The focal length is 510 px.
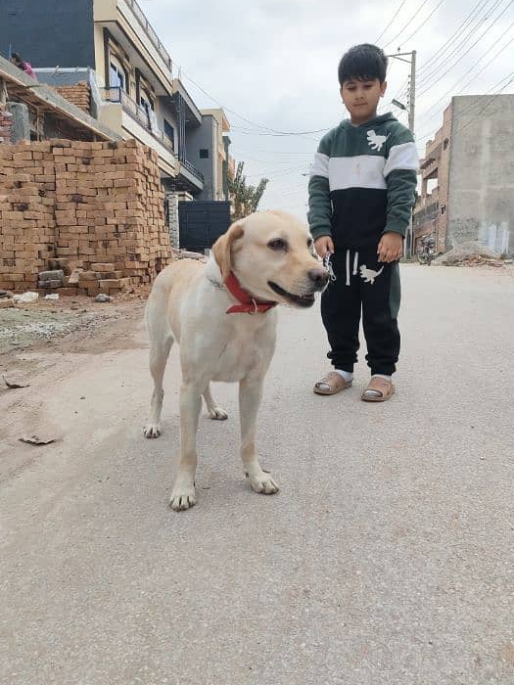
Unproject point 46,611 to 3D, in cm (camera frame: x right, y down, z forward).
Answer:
(-58, 74, 140)

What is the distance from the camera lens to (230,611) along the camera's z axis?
4.48 feet

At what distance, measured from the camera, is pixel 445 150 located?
3303cm

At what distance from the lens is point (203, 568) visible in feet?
5.12

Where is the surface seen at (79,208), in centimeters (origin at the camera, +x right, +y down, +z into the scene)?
(-308, -232, 898)

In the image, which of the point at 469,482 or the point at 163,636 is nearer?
the point at 163,636

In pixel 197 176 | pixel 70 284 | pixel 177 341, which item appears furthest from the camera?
pixel 197 176

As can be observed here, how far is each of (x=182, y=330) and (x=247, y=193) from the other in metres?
37.4

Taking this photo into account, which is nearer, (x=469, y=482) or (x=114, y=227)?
(x=469, y=482)

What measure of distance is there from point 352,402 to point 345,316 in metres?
0.63

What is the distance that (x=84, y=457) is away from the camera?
2.46 meters

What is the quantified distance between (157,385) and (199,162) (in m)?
34.8

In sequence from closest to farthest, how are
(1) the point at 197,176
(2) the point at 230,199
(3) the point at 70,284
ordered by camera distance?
1. (3) the point at 70,284
2. (1) the point at 197,176
3. (2) the point at 230,199

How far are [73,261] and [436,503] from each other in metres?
8.33

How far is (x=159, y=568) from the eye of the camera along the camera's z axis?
1.57 m

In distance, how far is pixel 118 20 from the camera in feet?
62.5

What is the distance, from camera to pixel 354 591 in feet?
4.66

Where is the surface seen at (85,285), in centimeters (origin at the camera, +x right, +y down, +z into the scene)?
(-292, -98, 879)

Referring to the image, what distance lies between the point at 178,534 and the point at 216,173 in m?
35.9

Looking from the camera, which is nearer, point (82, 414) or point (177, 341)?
point (177, 341)

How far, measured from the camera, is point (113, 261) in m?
9.03

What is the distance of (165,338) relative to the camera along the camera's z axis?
9.11 feet

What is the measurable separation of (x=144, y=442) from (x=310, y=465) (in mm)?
908
